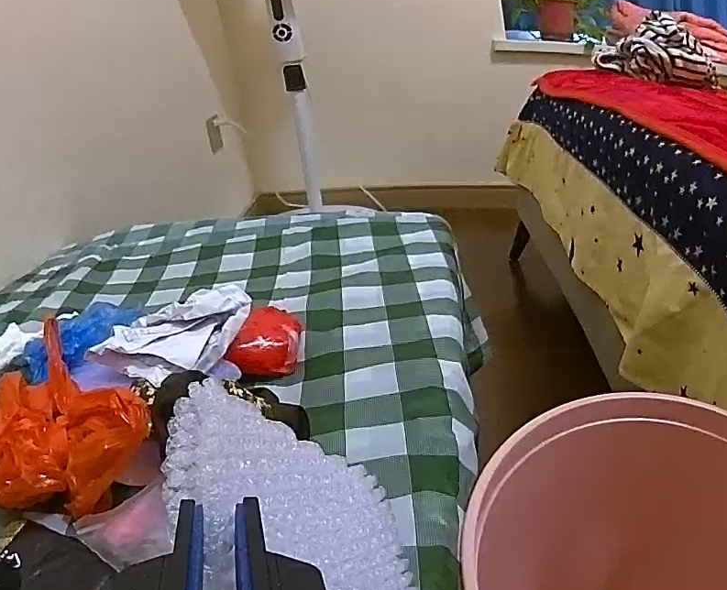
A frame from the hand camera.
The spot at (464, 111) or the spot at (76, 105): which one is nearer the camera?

the spot at (76, 105)

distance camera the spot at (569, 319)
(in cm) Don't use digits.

one hundred eleven centimetres

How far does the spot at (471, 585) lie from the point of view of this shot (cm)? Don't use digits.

twenty-one centimetres

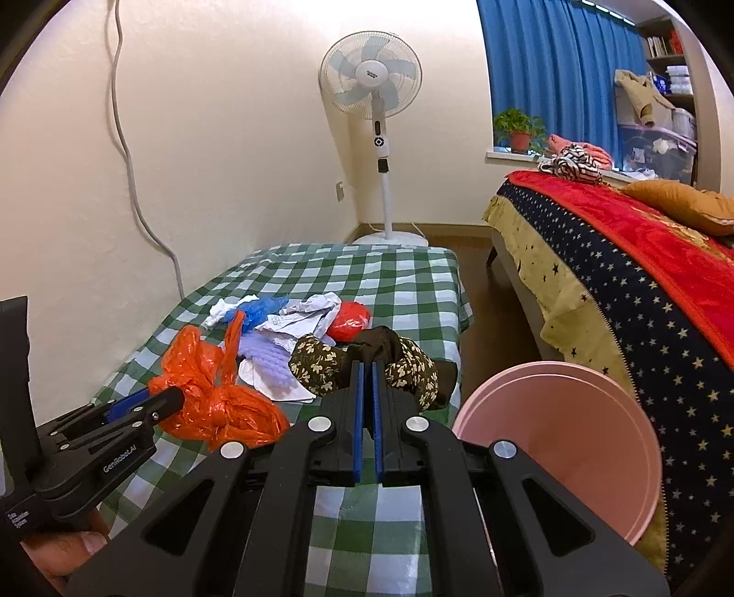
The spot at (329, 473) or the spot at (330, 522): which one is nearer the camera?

the spot at (329, 473)

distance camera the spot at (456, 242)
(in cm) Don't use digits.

one hundred forty-eight centimetres

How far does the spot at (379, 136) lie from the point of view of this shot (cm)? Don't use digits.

one hundred thirteen centimetres

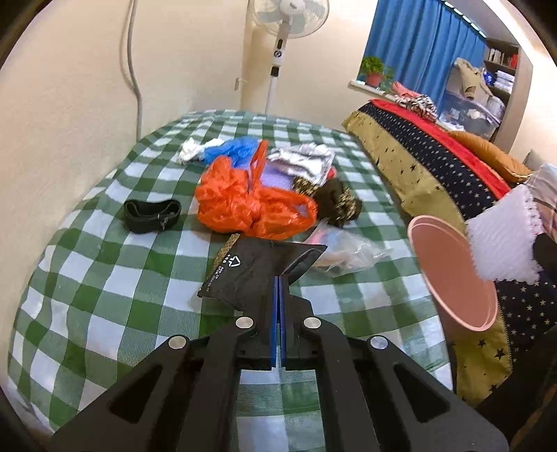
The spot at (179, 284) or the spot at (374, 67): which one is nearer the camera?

the spot at (179, 284)

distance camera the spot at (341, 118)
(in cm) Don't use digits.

one hundred forty-four centimetres

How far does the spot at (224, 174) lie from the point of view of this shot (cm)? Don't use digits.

twenty-three centimetres

